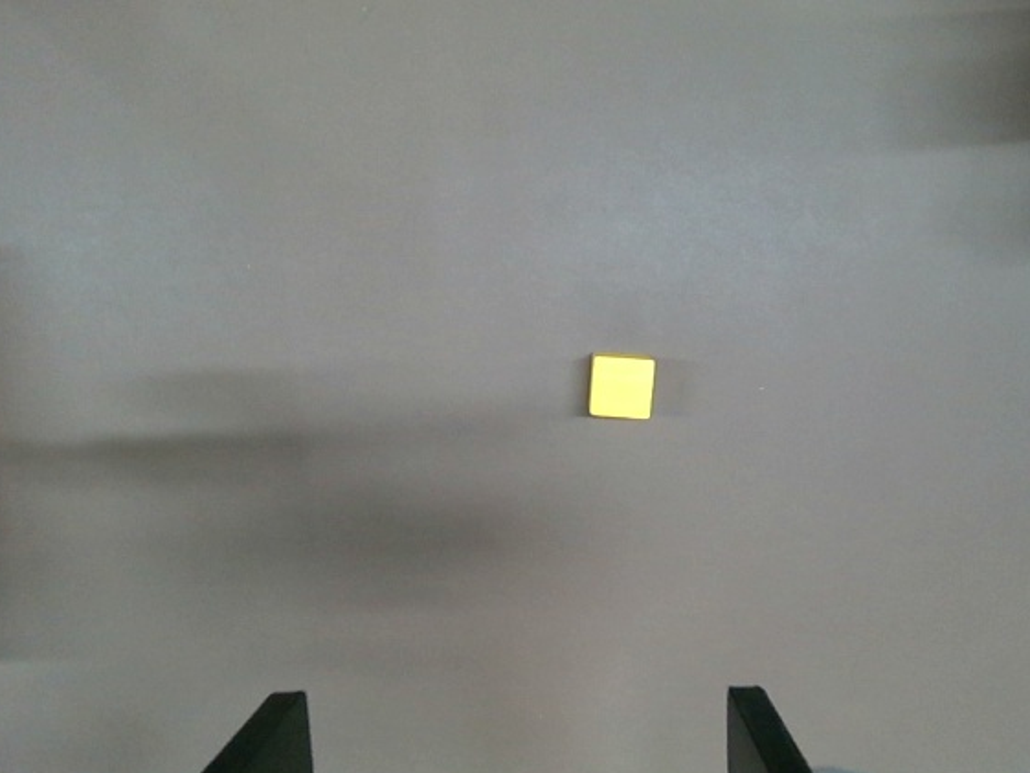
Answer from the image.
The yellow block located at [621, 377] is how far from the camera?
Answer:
0.581 m.
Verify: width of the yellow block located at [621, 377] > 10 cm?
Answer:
No.
